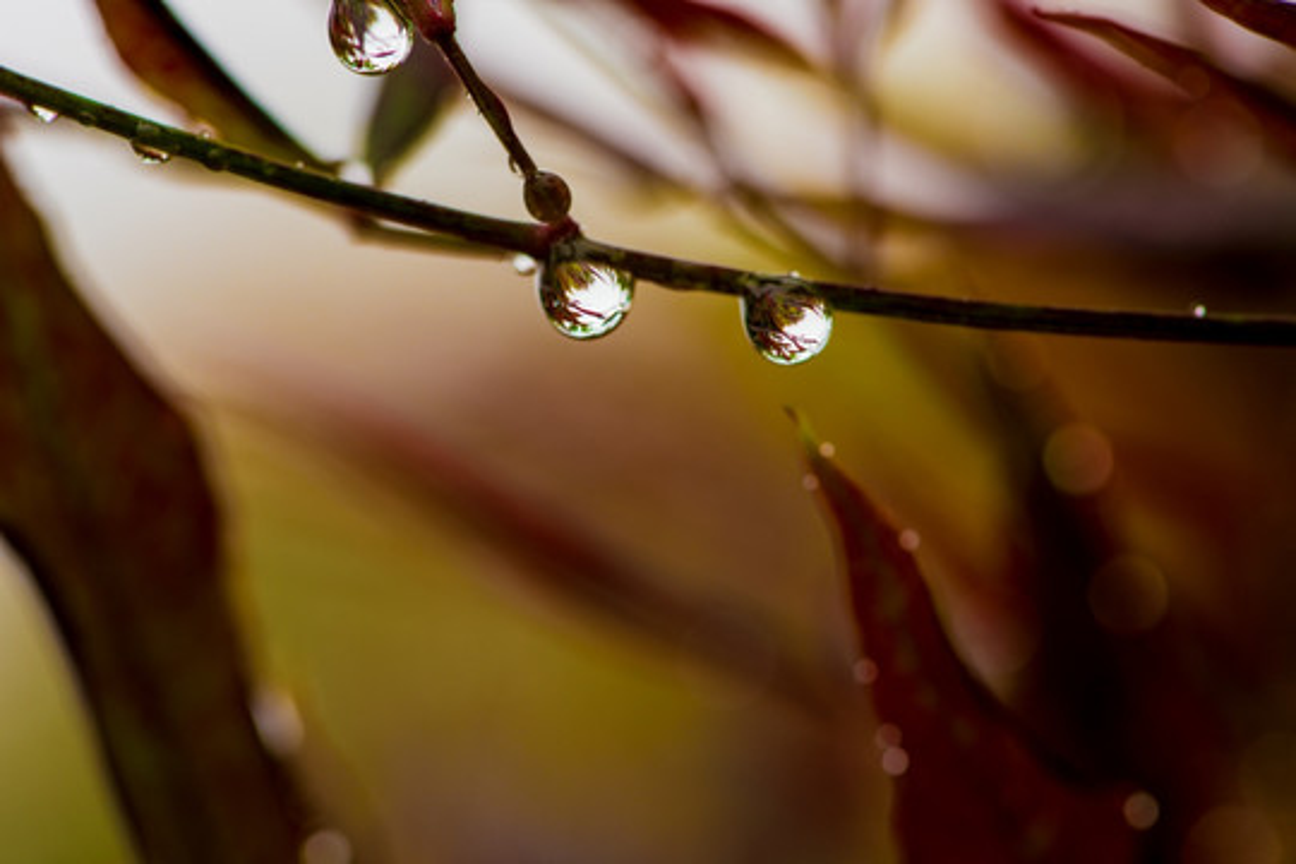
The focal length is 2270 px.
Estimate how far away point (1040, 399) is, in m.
0.12
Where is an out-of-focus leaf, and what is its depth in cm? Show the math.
Location: (567, 553)
Endpoints: (294, 394), (831, 706)
Apparent span = √((831 - 294)² + (706 - 394)²) = 621 px
Real span ≈ 4.1 cm
Depth = focal length · real span / apparent span = 2270 · 4.1 / 621 = 15.0 cm
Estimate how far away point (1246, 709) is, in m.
0.14
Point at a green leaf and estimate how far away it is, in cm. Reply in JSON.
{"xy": [409, 109], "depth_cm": 10.2}
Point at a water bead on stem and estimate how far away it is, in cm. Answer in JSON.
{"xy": [584, 298], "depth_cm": 8.9}
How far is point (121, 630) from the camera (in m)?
0.11
